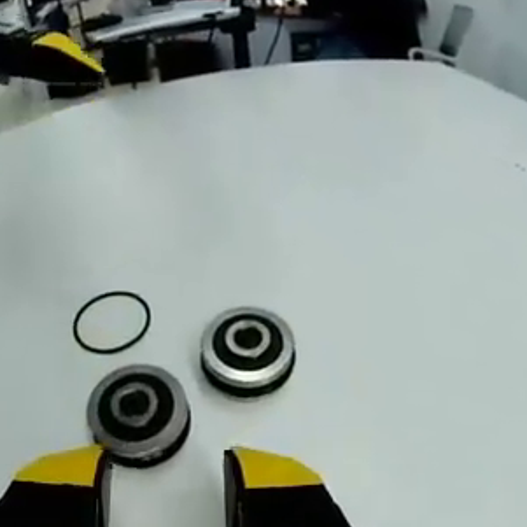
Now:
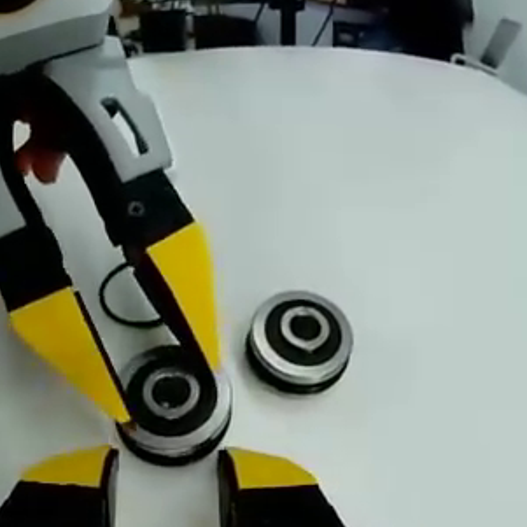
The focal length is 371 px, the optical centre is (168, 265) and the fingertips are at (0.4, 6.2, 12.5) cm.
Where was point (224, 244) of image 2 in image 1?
[180, 268]
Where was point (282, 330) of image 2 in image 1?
[227, 342]
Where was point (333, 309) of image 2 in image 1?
[274, 318]
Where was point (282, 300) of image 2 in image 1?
[227, 316]
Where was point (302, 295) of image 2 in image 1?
[245, 310]
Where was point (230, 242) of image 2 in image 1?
[183, 268]
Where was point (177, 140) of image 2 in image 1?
[136, 177]
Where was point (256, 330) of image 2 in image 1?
[205, 344]
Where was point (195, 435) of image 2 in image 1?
[158, 439]
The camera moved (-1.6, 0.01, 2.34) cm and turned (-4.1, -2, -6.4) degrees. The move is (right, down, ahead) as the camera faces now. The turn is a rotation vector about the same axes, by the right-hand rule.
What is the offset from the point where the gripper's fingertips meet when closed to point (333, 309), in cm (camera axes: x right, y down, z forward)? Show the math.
Match in image 1: (274, 318)
Lens distortion: too large to triangulate
Depth by eye ≈ 14.0 cm
Right of the camera ≈ 6.7 cm
Down from the camera ≈ 1.8 cm
Offset = (right, down, depth) - fingertips = (6.7, 1.8, 14.0) - (0.4, 6.2, 12.5) = (6.3, -4.4, 1.5) cm
Is that point where the fingertips would close? no
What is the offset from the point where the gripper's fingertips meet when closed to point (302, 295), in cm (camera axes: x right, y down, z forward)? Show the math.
Match in image 1: (245, 310)
Lens distortion: too large to triangulate
Depth by eye ≈ 14.7 cm
Right of the camera ≈ 5.5 cm
Down from the camera ≈ 1.2 cm
Offset = (right, down, depth) - fingertips = (5.5, 1.2, 14.7) - (0.4, 6.2, 12.5) = (5.1, -5.0, 2.2) cm
Is that point where the fingertips would close? no
